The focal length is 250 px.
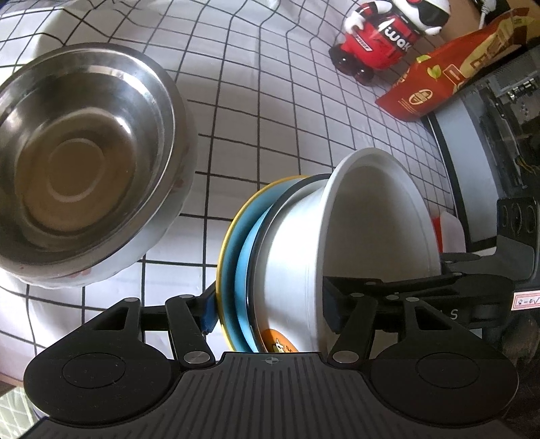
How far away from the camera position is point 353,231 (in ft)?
0.576

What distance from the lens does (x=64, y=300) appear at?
0.129m

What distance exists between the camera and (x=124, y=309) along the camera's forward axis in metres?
0.078

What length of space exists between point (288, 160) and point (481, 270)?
0.691 feet

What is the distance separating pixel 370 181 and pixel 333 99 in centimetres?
23.9

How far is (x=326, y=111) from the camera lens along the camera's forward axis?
0.315 m

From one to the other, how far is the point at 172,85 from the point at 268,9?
0.870 feet

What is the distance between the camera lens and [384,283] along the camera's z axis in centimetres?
13.6

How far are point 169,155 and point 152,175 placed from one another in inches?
1.04

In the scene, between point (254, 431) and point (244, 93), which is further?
point (244, 93)

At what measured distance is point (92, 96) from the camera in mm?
147

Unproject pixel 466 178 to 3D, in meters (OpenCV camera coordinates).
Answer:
(0.398, -0.089, 0.399)

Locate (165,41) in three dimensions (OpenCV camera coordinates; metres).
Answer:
(-0.126, -0.214, 0.223)

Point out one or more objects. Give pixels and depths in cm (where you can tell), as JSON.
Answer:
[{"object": "large steel bowl", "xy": [78, 162], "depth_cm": 15.0}, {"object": "red snack bag", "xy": [449, 78], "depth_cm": 28.5}, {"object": "checked tablecloth", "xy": [270, 111], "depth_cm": 26.6}, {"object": "dark grey appliance", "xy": [489, 142]}, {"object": "white bowl", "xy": [375, 230], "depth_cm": 17.5}]

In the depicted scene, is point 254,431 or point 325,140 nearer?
point 254,431

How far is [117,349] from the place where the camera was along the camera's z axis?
2.21 inches

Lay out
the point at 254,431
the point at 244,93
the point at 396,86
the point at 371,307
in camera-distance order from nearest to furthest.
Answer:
the point at 254,431, the point at 371,307, the point at 244,93, the point at 396,86

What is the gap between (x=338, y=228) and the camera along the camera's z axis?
0.564 ft
